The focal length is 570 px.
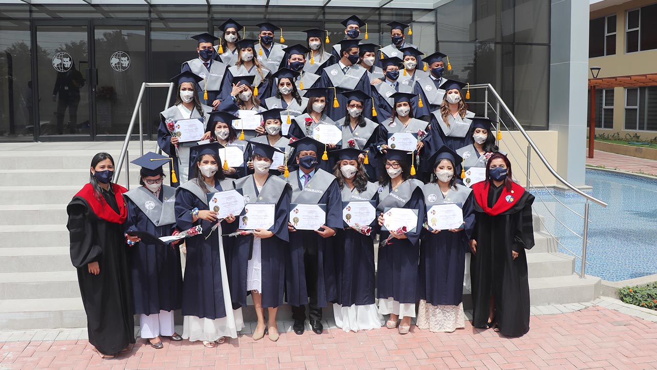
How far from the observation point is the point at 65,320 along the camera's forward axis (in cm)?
596

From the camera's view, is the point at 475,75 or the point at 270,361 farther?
the point at 475,75

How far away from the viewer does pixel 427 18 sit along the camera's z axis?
45.2 feet

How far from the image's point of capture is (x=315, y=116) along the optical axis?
6973 mm

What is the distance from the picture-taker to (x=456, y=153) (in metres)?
5.96

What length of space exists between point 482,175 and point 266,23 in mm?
4379

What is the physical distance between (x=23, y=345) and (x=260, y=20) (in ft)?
30.8

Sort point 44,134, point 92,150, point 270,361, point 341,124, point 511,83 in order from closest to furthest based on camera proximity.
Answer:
point 270,361, point 341,124, point 92,150, point 44,134, point 511,83

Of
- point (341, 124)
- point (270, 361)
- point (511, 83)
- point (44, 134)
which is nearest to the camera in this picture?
point (270, 361)

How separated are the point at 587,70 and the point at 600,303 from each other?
8915 mm

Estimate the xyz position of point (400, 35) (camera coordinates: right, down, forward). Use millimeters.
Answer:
(1196, -2480, 9375)

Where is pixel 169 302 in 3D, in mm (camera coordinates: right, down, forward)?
(-1574, 1160, 5613)

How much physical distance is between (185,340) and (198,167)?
5.79ft

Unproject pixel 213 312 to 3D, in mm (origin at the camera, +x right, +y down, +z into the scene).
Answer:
(-1132, 1256, 5586)

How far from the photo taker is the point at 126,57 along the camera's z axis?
40.4 ft

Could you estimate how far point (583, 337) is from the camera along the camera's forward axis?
5.82m

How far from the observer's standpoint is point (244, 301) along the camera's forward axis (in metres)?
5.72

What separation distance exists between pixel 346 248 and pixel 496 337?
70.9 inches

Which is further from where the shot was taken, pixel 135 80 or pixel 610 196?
pixel 610 196

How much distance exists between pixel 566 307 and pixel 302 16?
909cm

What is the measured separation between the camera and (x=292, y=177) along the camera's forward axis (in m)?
6.06

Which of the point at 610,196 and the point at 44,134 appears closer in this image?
the point at 44,134

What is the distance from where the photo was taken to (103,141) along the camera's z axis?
1213cm
